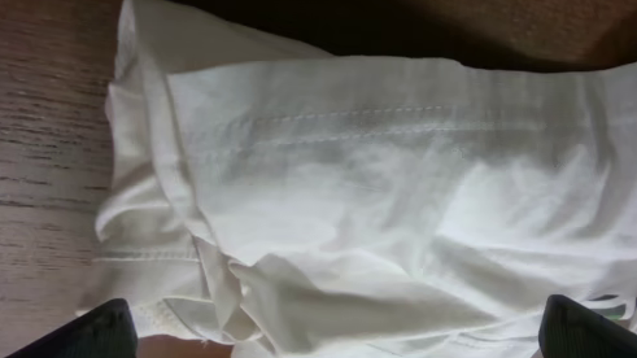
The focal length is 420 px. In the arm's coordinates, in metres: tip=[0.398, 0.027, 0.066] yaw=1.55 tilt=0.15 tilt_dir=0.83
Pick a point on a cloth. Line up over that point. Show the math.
Cloth: pixel (358, 208)
Spot straight below the gripper: (324, 214)
Offset right in the image ~ 0.011 m
Offset up in the image ~ 0.001 m
Image right, in the arm's axes = (cos(yaw), sin(yaw)) = (cos(1.55), sin(1.55)) = (0.021, 1.000)
Image up, in the arm's axes = (-sin(yaw), cos(yaw)) = (-1.000, 0.021)
Move = offset right * image right + offset up * image up = 0.011 * (0.021, 1.000) + 0.001 * (-1.000, 0.021) = (-0.001, 0.011) m
Goal = tip + move = (0.398, 0.027) + (-0.001, 0.011) = (0.397, 0.038) m
Length of the move = sqrt((-0.001)**2 + 0.011**2) = 0.011 m
Already lined up (within 0.02 m)? 0.011 < 0.02, so yes
